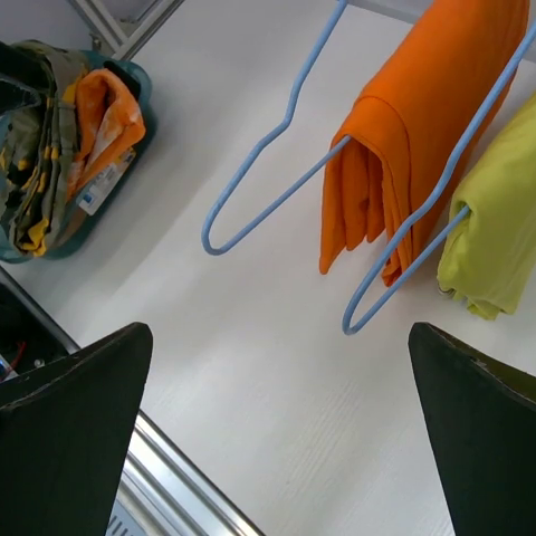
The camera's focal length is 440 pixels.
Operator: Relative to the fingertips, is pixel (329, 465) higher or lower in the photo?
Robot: Lower.
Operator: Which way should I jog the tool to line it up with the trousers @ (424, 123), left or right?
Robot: Right.
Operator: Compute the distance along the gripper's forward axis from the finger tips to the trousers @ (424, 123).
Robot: 0.199 metres.
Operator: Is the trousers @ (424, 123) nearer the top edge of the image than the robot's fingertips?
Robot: Yes.
